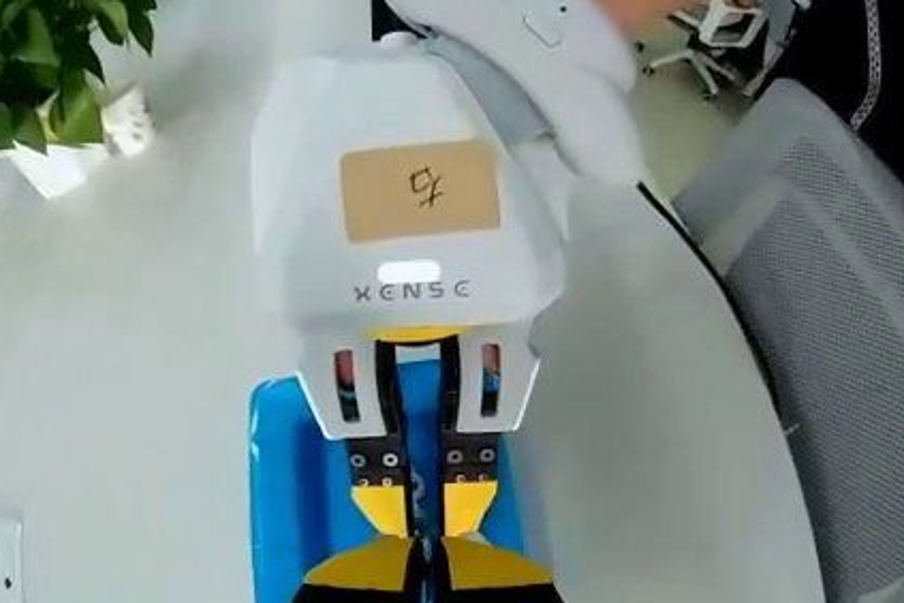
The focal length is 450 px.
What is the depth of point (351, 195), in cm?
6.9
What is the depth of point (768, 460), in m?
0.228
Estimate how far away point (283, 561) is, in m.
0.196
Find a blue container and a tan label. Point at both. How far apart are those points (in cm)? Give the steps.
Blue container: pixel (308, 520), depth ≈ 22.9 cm
Tan label: pixel (411, 189), depth ≈ 6.8 cm
Difference across the image ≈ 13.9 cm
Depth difference = 22.9 − 6.8 = 16.1 cm
Distance = √(difference across the image² + depth difference²) = √(13.9² + 16.1²) = 21.3 cm
